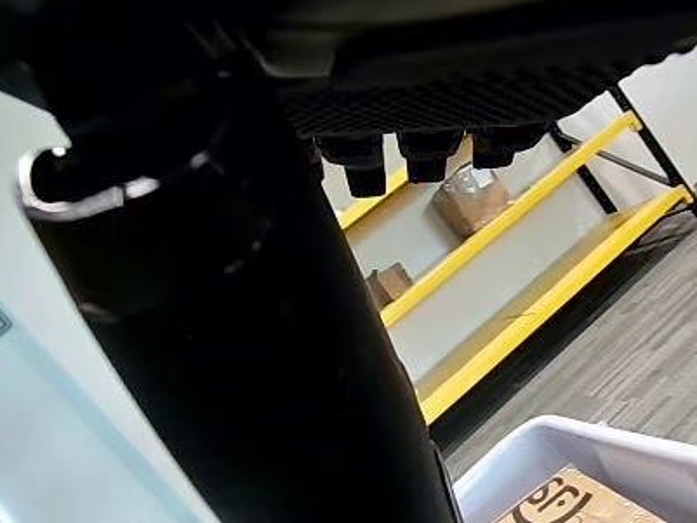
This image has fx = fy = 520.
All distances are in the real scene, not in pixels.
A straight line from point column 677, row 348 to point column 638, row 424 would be 281 millimeters long.
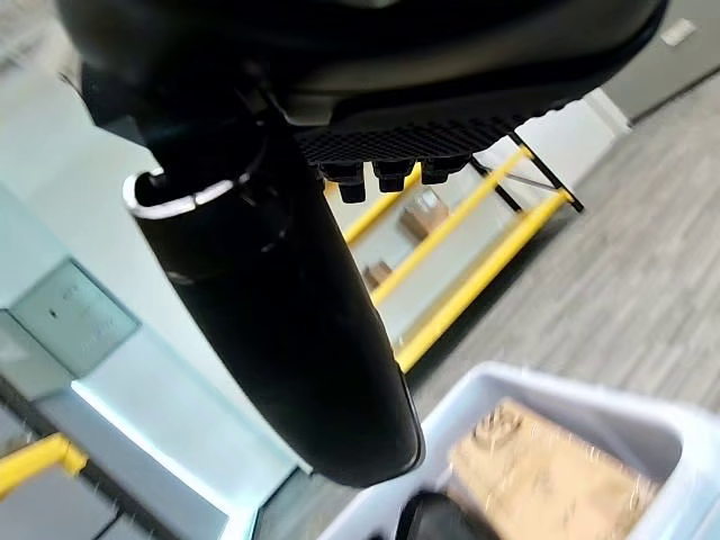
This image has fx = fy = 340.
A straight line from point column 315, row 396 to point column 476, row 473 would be 499 millimeters long.
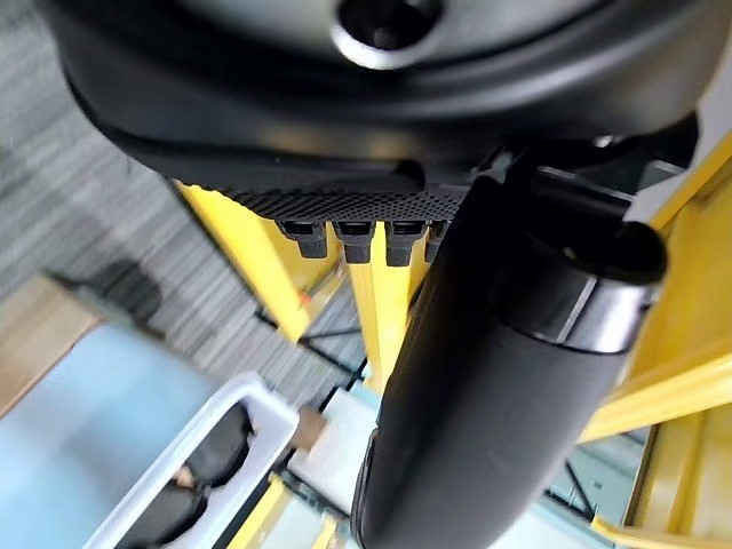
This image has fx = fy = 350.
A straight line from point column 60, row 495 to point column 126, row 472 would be 97 millimeters long.
